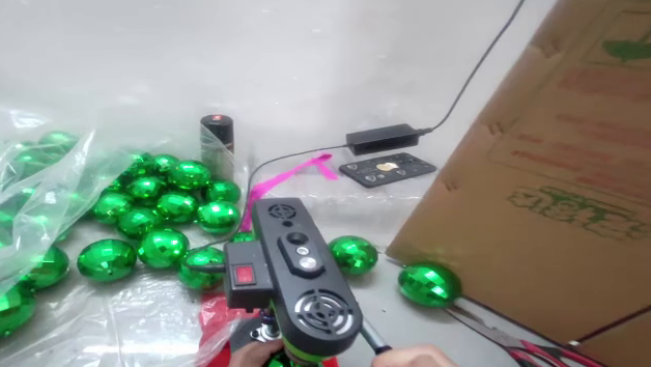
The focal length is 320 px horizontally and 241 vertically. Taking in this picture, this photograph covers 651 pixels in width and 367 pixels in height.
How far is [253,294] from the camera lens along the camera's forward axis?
0.736ft

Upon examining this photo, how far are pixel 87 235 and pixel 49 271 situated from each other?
0.119m

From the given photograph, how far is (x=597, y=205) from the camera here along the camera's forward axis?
0.385 m

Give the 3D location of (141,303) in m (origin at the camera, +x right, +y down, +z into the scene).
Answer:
(-0.245, 0.215, 0.393)

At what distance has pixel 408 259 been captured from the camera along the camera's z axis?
1.749 ft

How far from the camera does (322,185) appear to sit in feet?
1.701

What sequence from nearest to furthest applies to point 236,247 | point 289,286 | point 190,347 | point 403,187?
point 289,286 < point 236,247 < point 190,347 < point 403,187

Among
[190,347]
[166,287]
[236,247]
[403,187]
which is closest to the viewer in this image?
[236,247]

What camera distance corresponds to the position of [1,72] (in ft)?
1.619

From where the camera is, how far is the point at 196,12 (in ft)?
1.755

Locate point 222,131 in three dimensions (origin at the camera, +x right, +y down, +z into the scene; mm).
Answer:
(-183, -122, 550)

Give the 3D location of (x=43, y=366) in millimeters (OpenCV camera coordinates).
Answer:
(-311, 273, 302)

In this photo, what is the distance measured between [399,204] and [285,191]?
0.182 metres

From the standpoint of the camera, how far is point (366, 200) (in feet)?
1.679

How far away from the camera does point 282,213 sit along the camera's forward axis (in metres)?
0.283

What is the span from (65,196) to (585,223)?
1.772 ft

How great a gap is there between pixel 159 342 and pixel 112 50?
0.642m

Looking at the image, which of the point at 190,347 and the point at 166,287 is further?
the point at 166,287

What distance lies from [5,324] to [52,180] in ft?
0.727

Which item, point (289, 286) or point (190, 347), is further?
point (190, 347)

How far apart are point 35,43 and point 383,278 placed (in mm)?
815

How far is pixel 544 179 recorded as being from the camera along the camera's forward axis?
1.283 ft

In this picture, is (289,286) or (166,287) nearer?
(289,286)
